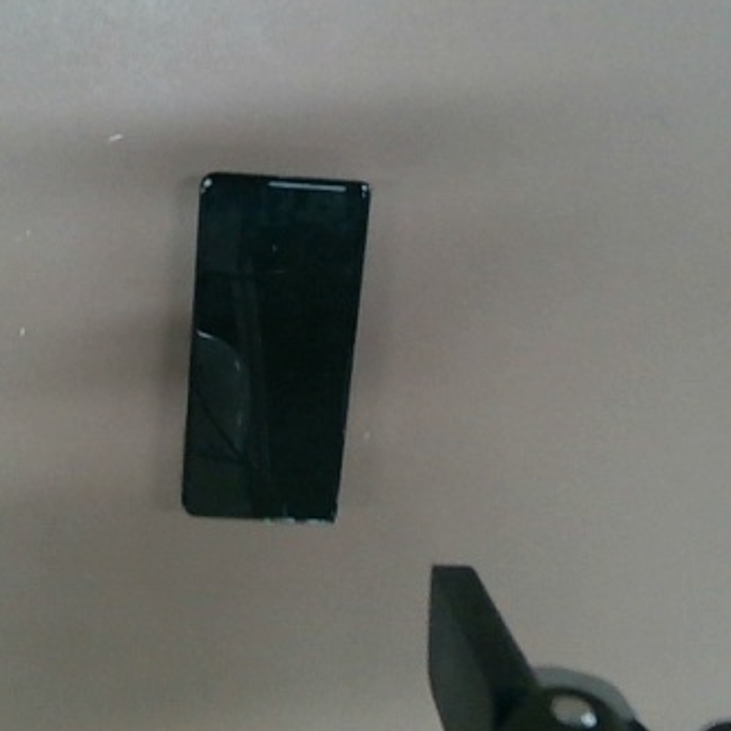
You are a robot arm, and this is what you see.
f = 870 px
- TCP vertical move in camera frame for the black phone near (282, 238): Up.
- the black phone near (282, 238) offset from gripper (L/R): 31mm to the right.
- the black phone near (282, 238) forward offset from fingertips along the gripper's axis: 207mm.
